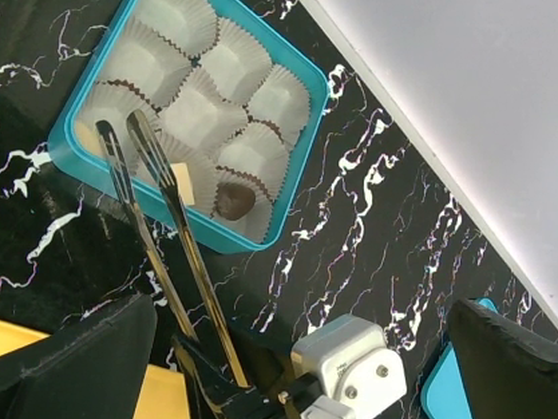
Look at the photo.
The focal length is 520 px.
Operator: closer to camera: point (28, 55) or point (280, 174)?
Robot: Point (28, 55) is closer.
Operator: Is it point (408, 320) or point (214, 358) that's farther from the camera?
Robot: I think point (408, 320).
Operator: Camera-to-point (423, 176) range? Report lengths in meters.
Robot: 0.650 metres or so.
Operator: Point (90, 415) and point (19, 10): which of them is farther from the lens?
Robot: Point (19, 10) is the farther one.
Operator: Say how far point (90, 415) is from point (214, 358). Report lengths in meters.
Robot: It's about 0.272 metres.
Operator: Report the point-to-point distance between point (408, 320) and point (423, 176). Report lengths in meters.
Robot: Around 0.182 metres, point to point.
